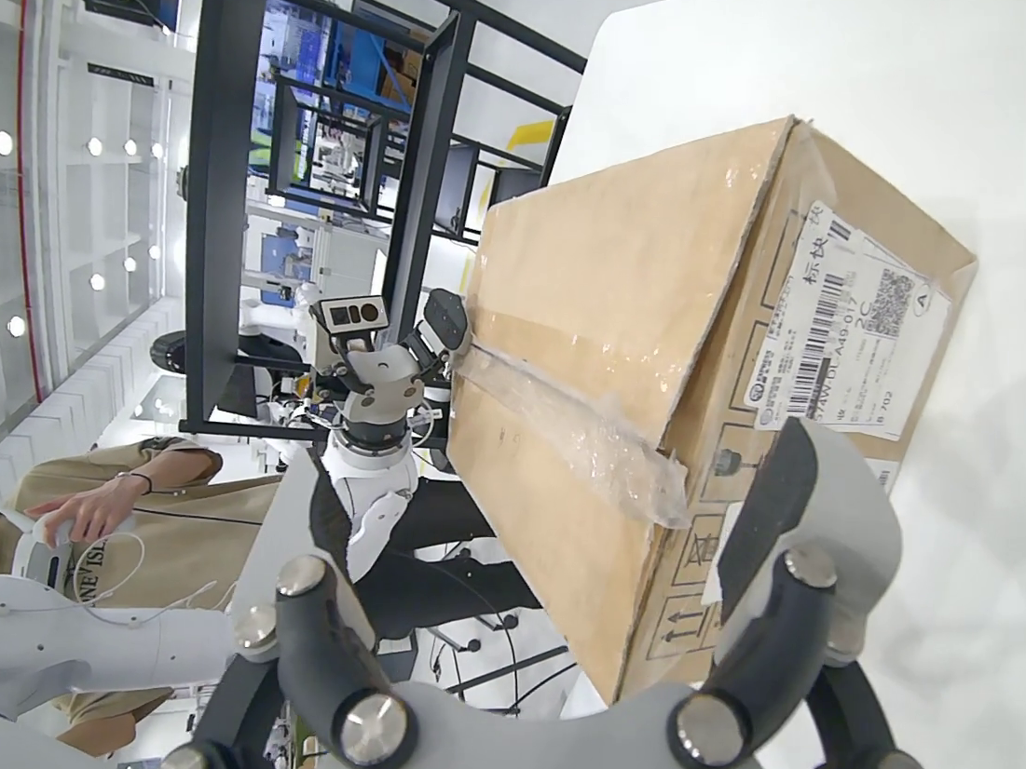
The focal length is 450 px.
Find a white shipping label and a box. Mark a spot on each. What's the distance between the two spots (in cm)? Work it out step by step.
White shipping label: pixel (856, 326), depth ≈ 18.4 cm
Box: pixel (657, 309), depth ≈ 18.4 cm
Offset in the image plane ≈ 8.5 cm
Depth offset = 18.4 - 18.4 = 0.0 cm
Distance = √(offset in the image plane² + depth offset²) = √(8.5² + 0.0²) = 8.5 cm
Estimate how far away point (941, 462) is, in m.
0.226
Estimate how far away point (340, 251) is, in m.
3.138
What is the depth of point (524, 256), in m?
0.315
